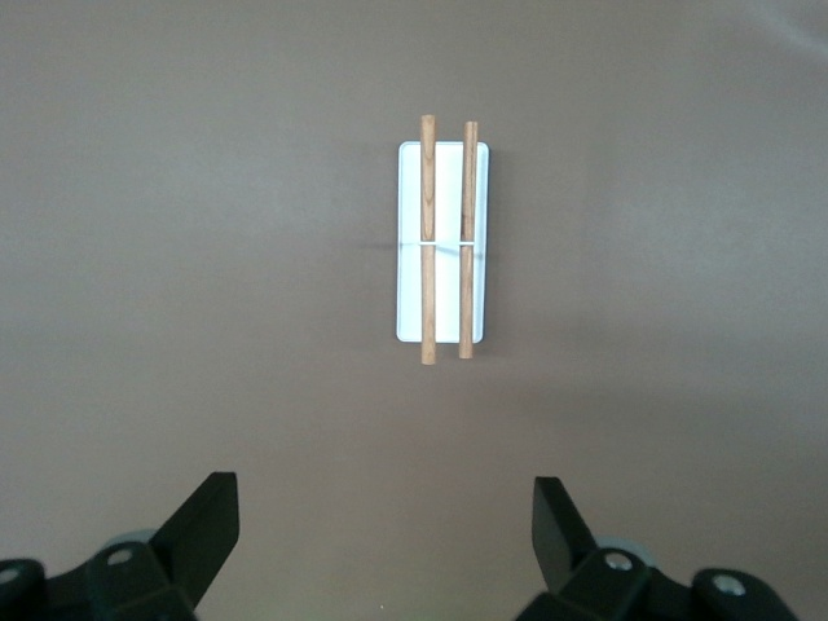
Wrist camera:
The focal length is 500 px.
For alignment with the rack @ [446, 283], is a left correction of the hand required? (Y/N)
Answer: N
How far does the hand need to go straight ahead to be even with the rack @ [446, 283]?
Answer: 42.3 centimeters
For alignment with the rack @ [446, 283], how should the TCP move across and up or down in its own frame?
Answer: right 4.3 centimeters and up 6.3 centimeters
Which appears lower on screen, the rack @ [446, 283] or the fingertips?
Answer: the fingertips
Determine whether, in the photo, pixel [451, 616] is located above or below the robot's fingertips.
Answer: below
